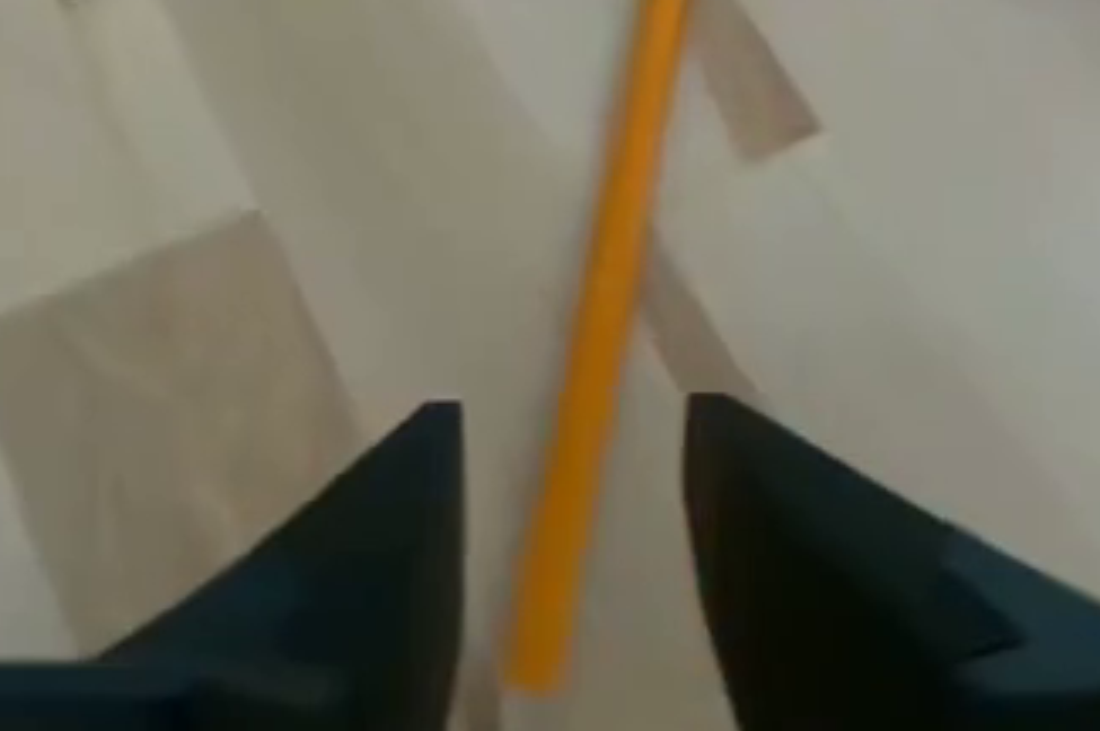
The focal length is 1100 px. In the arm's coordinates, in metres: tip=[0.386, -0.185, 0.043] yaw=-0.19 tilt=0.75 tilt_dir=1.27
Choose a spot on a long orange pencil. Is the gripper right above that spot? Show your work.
Long orange pencil: pixel (543, 617)
Spot straight below the gripper: (514, 515)
Gap right in the picture ≈ 0.004 m
Gap up in the picture ≈ -0.014 m
Picture right, in the arm's axes = (cos(yaw), sin(yaw)) = (cos(-0.19), sin(-0.19)) = (0.982, -0.189)
Picture up, in the arm's axes = (-sin(yaw), cos(yaw)) = (0.189, 0.982)
Move = gap right × picture right + gap up × picture up = 0.004 × (0.982, -0.189) + (-0.014) × (0.189, 0.982) = (0.001, -0.015) m
Goal = tip + move = (0.386, -0.185) + (0.001, -0.015) = (0.387, -0.200) m
Length of the move = √(0.001² + (-0.015)²) = 0.015 m
Lined up (within 0.02 m)? 0.015 < 0.02, so yes
